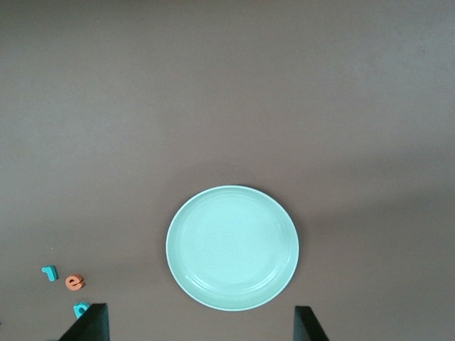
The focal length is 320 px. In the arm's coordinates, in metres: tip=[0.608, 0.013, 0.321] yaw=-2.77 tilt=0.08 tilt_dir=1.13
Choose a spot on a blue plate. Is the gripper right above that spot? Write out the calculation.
Blue plate: pixel (233, 244)
Going straight down, the gripper lands at: (228, 201)
Error right in the picture ≈ 0.006 m
Error up in the picture ≈ -0.069 m
Picture right, in the arm's axes = (cos(yaw), sin(yaw)) = (cos(-2.77), sin(-2.77)) = (-0.932, -0.363)
Picture up, in the arm's axes = (-sin(yaw), cos(yaw)) = (0.363, -0.932)
Move = error right × picture right + error up × picture up = 0.006 × (-0.932, -0.363) + (-0.069) × (0.363, -0.932) = (-0.031, 0.062) m
New position = tip + move = (0.608, 0.013) + (-0.031, 0.062) = (0.577, 0.075) m
Distance to move = √((-0.031)² + 0.062²) = 0.069 m
Lined up (within 0.02 m)? 0.069 ≥ 0.02, so no
